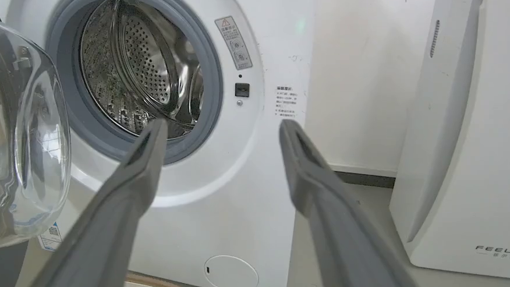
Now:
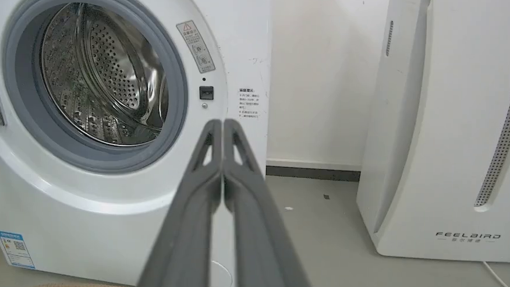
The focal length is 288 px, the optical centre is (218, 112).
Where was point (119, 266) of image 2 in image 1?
[146, 258]
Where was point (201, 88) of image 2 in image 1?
[237, 85]
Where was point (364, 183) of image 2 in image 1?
[399, 189]
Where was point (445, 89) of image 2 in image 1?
[496, 95]
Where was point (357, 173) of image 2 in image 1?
[392, 179]
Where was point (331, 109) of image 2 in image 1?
[366, 111]
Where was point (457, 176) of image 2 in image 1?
[504, 188]
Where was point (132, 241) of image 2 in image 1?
[160, 234]
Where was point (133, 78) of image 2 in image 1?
[164, 73]
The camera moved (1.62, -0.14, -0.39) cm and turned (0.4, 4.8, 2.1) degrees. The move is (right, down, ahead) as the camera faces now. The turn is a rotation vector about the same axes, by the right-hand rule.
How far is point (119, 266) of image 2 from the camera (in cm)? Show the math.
Same point in image 1: (146, 258)
Lens distortion: small
Corrected for the turn = (146, 258) rotated by (-0.4, -4.8, -2.1) degrees = (125, 267)
Parallax in x = 125 − 119 = 6 px, too small to triangulate
Depth by eye ≈ 60.9 cm
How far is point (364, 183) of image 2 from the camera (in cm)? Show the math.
Same point in image 1: (399, 189)
Lens distortion: small
Corrected for the turn = (399, 189) rotated by (-0.4, -4.8, -2.1) degrees = (370, 182)
Parallax in x = 370 − 364 = 6 px, too small to triangulate
Depth by eye ≈ 81.9 cm
